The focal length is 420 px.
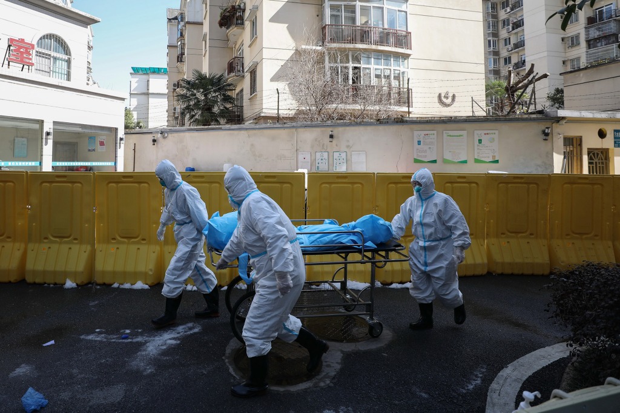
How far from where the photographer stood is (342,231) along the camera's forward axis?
426cm

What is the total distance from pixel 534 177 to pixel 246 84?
73.8 feet

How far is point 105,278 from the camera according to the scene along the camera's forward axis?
6.65m

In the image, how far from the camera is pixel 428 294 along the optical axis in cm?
489

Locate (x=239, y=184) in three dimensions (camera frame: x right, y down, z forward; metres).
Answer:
(-0.63, -0.20, 3.72)

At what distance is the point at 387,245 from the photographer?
4543 millimetres

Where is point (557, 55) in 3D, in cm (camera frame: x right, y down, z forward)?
(2496, -1524, 4231)

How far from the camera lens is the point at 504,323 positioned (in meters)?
5.18

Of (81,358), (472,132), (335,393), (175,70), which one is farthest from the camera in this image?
(175,70)

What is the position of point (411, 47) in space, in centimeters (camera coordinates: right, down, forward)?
(607, -951, 2508)

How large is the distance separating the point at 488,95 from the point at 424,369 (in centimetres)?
4089

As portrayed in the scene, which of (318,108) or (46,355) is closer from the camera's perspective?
(46,355)

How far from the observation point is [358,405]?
128 inches

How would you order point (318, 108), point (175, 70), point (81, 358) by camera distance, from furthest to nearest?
point (175, 70)
point (318, 108)
point (81, 358)

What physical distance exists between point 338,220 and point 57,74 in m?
18.5

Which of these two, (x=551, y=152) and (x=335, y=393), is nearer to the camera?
(x=335, y=393)

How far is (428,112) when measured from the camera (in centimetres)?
2547

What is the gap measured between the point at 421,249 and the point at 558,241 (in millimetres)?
4019

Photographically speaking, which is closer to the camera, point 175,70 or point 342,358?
point 342,358

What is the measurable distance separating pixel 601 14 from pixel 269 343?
48.7 meters

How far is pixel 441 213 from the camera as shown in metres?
4.88

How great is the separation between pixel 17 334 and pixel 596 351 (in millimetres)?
5524

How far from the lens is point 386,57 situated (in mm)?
24312
